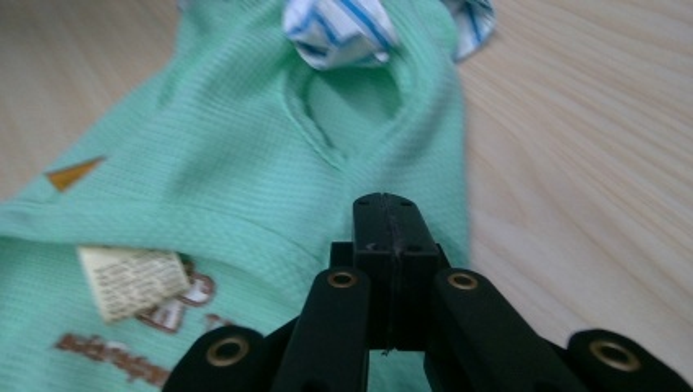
| which farther point (497, 173) vs point (569, 36) | Point (569, 36). |
| measured distance point (440, 330) to point (574, 283) | 8 centimeters. |
| range to point (574, 283) | 12 centimeters. |
| camera-to-point (440, 330) distance | 7 centimeters. |
